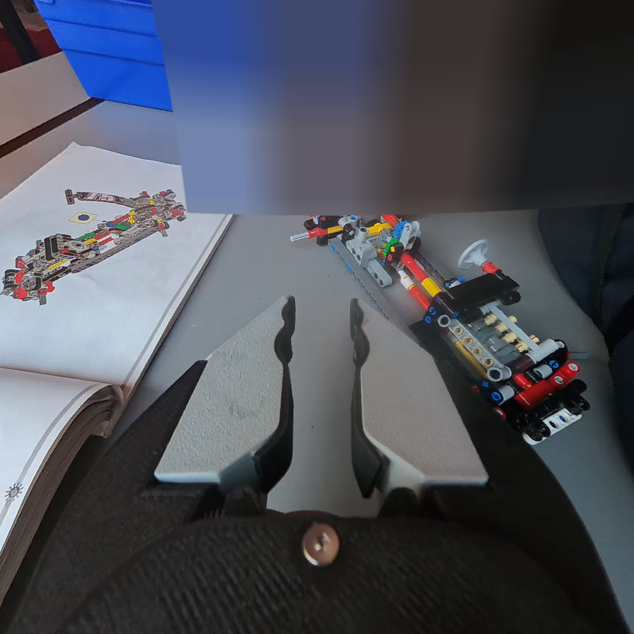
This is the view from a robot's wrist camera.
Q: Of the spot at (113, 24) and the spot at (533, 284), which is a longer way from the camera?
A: the spot at (113, 24)
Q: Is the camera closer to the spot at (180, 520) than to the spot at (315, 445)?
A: yes
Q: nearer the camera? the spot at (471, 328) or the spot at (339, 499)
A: the spot at (339, 499)
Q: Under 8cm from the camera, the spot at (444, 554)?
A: yes
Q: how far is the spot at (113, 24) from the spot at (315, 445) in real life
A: 48.7cm
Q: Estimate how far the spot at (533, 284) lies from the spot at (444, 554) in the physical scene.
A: 27.5cm
